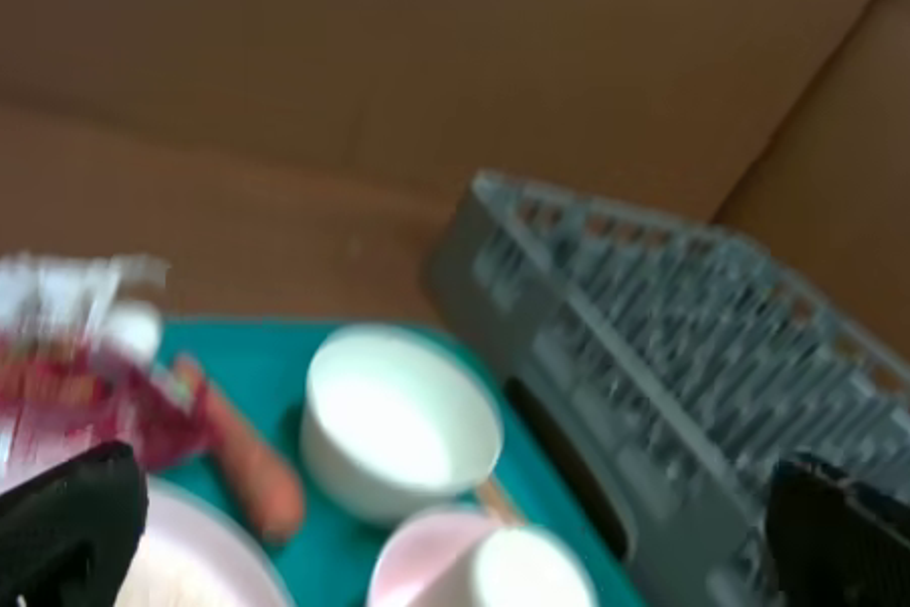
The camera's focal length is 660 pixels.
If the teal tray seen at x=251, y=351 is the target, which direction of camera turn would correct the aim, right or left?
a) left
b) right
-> a
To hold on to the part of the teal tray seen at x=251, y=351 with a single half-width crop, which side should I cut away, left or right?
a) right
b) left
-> a
